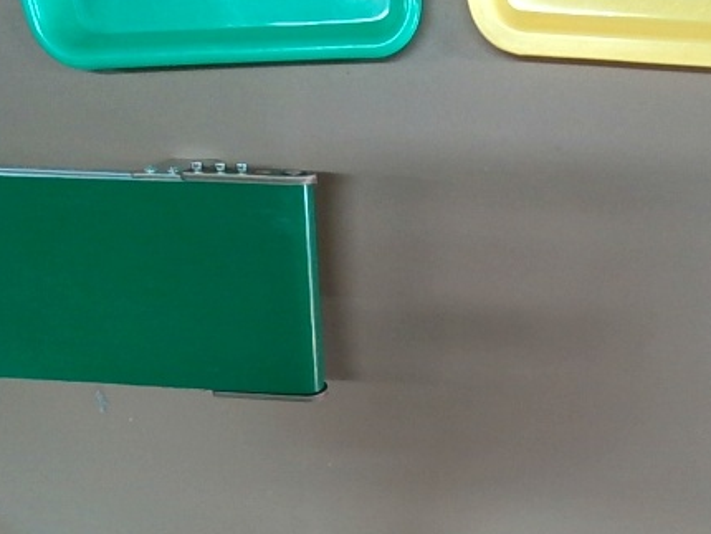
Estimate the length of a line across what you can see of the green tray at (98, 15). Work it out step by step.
Real size ~ 25.1 cm
Opposite edges: (27, 17), (419, 17)
Size in pixels = 419 - 27 = 392 px
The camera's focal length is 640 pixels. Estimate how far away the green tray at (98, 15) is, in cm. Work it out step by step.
Depth = focal length * real size / size in pixels = 640 * 25.1 / 392 = 41.0 cm
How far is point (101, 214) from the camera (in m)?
0.412
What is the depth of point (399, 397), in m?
0.543
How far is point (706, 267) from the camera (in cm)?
47.8
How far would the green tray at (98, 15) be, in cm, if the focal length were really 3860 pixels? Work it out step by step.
Depth = focal length * real size / size in pixels = 3860 * 25.1 / 392 = 247.2 cm
